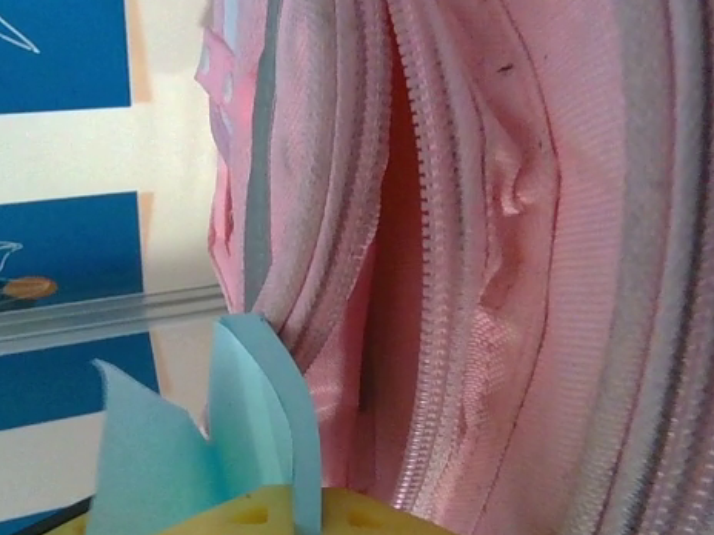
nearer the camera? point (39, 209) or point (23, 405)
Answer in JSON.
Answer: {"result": "point (39, 209)"}
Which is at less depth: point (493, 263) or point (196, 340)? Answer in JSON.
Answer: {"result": "point (493, 263)"}
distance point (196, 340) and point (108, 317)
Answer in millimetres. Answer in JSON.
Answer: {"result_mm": 123}
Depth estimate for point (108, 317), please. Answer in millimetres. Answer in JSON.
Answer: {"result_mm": 795}
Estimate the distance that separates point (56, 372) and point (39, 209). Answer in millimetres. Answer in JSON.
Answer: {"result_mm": 283}
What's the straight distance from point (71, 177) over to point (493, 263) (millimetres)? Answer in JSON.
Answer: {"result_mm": 522}
